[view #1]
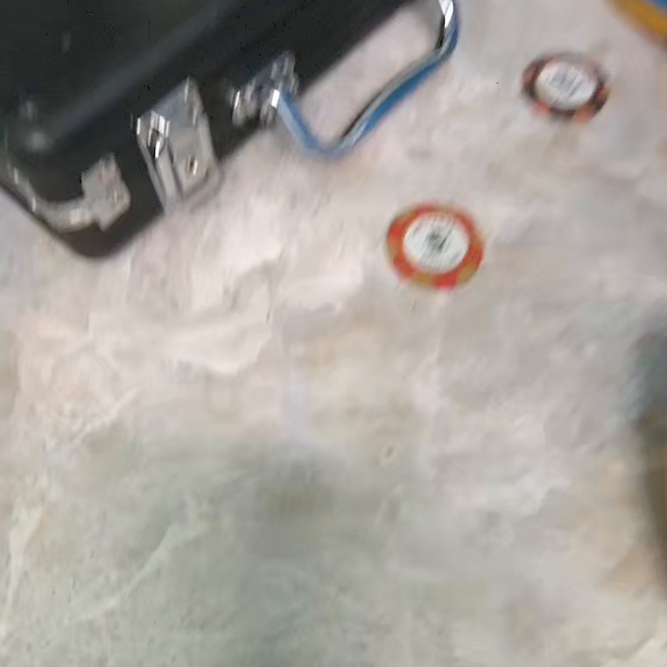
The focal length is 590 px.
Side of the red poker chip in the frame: right.
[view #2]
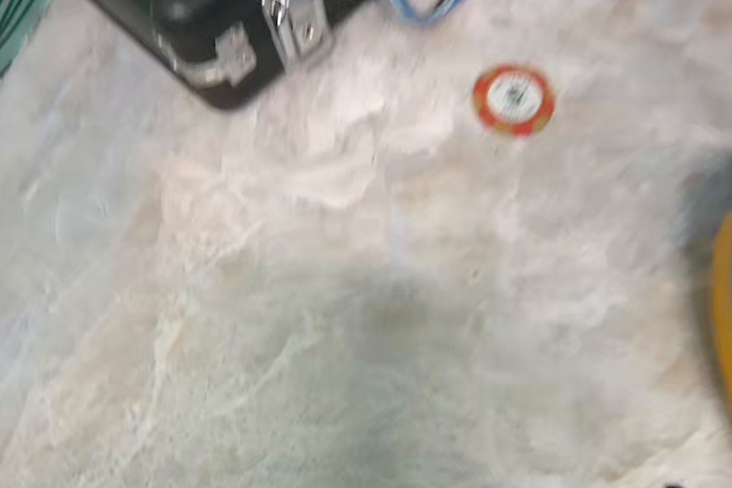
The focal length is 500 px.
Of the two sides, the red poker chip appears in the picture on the right.
